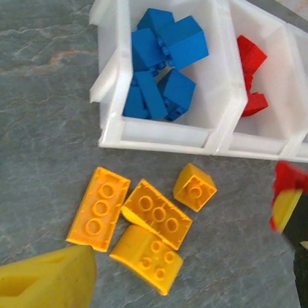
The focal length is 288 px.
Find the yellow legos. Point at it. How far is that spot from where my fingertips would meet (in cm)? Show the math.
Where the fingertips would meet: at (193, 258), depth: about 9.4 cm
Yellow legos: at (142, 219), depth: about 25.1 cm
Forward = object depth - fingertip depth = 25.1 - 9.4 = 15.7 cm
Right of the fingertips: about -4.2 cm
Down from the fingertips: about 2.5 cm
Straight-line distance = sqrt(forward^2 + right^2 + down^2) = sqrt(15.7^2 + (-4.2)^2 + 2.5^2) = 16.4 cm
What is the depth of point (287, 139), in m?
0.360
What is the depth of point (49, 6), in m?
0.279
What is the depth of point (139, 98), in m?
0.266
